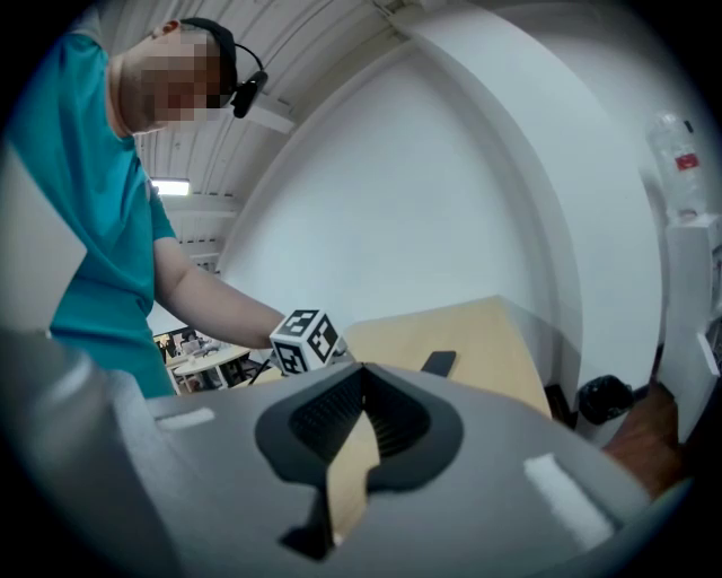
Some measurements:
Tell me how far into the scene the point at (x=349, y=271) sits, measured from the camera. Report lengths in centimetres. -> I'd estimate 126.6 centimetres.
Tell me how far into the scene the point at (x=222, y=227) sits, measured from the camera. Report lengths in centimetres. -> I'd estimate 280.1 centimetres.
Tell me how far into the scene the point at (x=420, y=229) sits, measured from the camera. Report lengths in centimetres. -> I'd estimate 92.2 centimetres.
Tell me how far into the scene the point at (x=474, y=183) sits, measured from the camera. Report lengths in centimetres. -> I'd estimate 70.4 centimetres.
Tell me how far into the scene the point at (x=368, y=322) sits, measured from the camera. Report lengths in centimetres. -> I'd estimate 116.8 centimetres.
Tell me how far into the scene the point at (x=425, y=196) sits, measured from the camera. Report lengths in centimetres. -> I'd estimate 86.6 centimetres.
